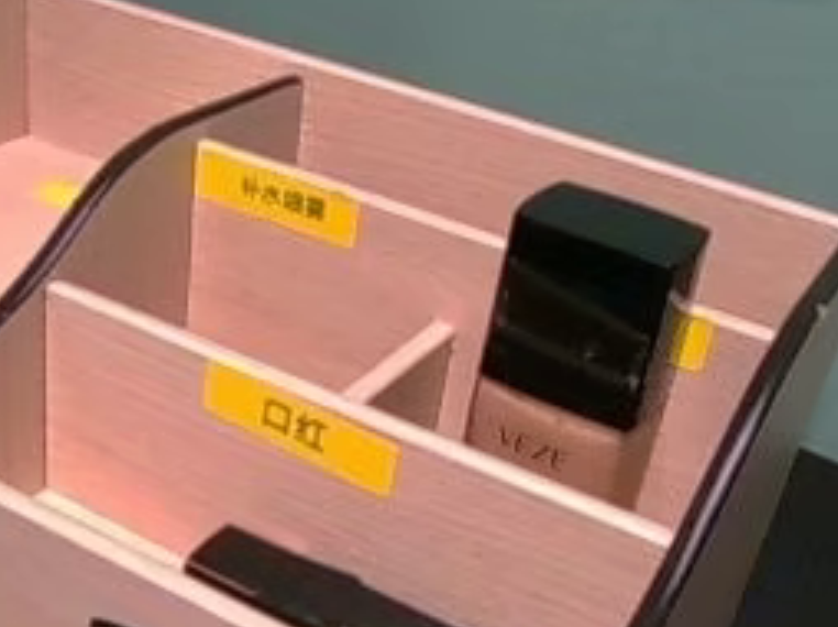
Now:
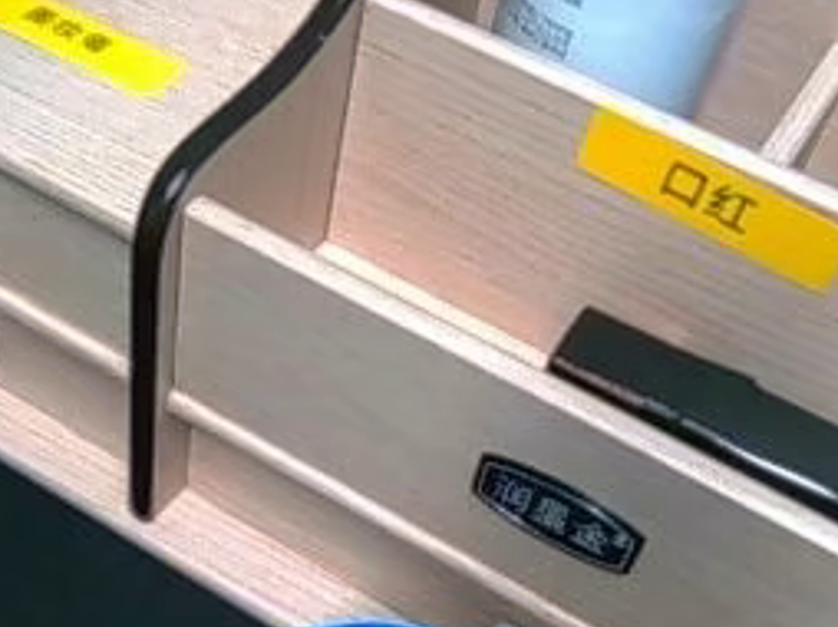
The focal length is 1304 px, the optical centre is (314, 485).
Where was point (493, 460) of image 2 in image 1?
[99, 623]
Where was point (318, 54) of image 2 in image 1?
[2, 327]
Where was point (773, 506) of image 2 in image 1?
out of view
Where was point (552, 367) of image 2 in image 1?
[186, 568]
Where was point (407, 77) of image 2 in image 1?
[81, 348]
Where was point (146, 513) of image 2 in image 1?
out of view
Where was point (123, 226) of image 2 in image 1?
out of view
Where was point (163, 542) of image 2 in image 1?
out of view
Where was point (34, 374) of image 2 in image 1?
out of view
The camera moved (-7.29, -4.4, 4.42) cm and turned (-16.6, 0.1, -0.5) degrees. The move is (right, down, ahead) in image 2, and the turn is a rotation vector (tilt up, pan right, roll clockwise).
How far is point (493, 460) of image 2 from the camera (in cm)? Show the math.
In image 1: (99, 623)
Lens distortion: small
With the camera's turn undone = (99, 623) rotated by (16.6, -0.1, 0.5) degrees = (95, 240)
Disparity in x = 95 - 493 = -398 px
Pixels from centre = 95 - 314 = -219 px
Depth = (focal length × move right - pixels from centre × move ahead) / disparity = (1304 × (-7.29) - (-219) × 4.42) / (-398) = (-9506.16 - (-967.98)) / (-398) = -8538.18 / (-398) = 21.5 cm
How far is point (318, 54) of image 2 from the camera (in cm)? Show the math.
In image 1: (2, 327)
Lens distortion: small
With the camera's turn undone = (2, 327) rotated by (16.6, -0.1, 0.5) degrees = (-23, -85)
Disparity in x = -23 - 318 = -341 px
Pixels from centre = -23 - 314 = -337 px
Depth = (focal length × move right - pixels from centre × move ahead) / disparity = (1304 × (-7.29) - (-337) × 4.42) / (-341) = (-9506.16 - (-1489.54)) / (-341) = -8016.62 / (-341) = 23.5 cm
